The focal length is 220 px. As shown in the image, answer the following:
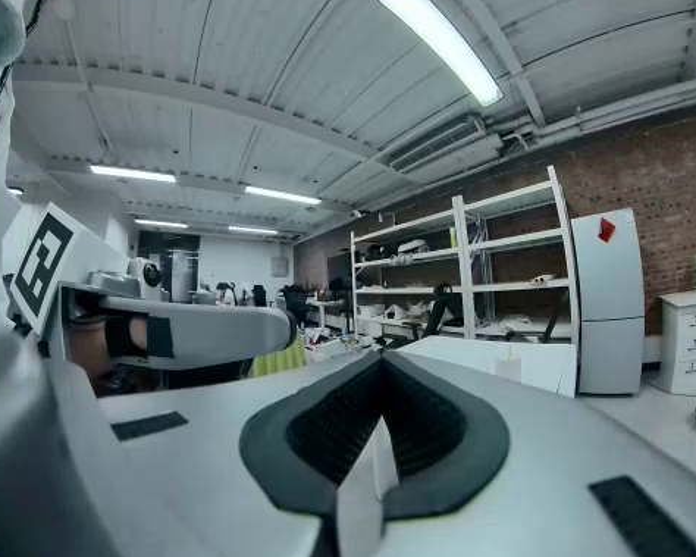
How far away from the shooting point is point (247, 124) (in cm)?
206.7

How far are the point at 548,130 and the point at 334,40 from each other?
2138 millimetres

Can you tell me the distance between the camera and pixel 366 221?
4.443m

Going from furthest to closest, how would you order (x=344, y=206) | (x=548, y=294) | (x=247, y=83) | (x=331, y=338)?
(x=344, y=206)
(x=331, y=338)
(x=548, y=294)
(x=247, y=83)

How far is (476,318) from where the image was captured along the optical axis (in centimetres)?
206.2

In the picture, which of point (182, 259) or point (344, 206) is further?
point (182, 259)

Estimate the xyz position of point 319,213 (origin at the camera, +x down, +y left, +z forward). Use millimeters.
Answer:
(-1640, 762, 5559)

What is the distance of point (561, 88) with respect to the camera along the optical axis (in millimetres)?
1064

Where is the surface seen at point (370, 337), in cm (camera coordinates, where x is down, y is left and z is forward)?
(90.9, -33.6, 341.2)

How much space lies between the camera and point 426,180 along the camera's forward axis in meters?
2.840

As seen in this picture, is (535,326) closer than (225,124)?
Yes

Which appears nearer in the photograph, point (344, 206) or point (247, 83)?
point (247, 83)

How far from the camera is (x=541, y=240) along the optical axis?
1.685 m

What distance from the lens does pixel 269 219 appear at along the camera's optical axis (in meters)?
5.778

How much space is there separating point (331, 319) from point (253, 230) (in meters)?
3.011

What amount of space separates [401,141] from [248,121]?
5.580ft

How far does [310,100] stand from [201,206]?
13.515 ft

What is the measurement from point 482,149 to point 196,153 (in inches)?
147.14

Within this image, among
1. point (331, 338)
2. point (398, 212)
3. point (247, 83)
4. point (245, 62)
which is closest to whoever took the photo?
point (245, 62)

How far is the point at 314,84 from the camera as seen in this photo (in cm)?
156.3

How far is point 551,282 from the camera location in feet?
4.448

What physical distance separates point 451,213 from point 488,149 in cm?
90.7

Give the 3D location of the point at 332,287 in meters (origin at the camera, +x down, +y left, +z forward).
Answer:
(0.189, 0.329, 4.769)
